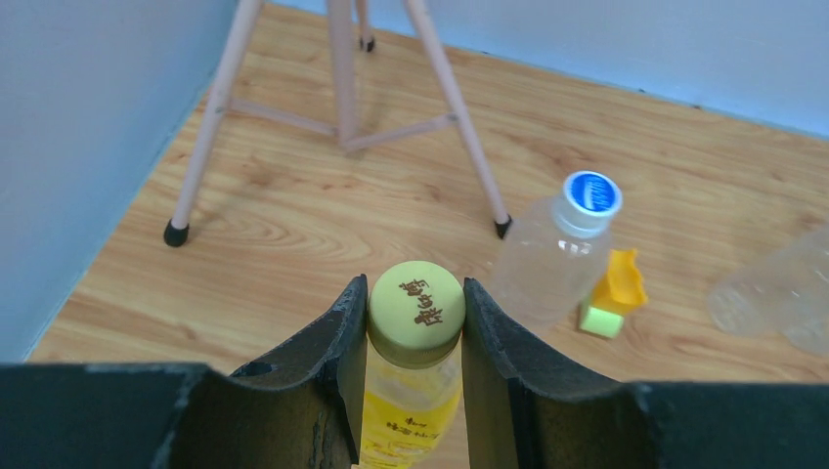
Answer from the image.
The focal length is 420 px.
To pick up the white cap at column 589, row 202, how wide is it across (millimetres)? Answer in JSON.
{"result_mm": 28}
Kindly provide the distance between the yellow bottle at column 415, row 302 and the white cap at column 589, row 202. Give it in millimetres. Answer in JSON.
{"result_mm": 130}
Compute the depth of the yellow bottle at column 415, row 302 in camera coordinates. Give it in millimetres. Answer in JSON.
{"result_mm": 124}
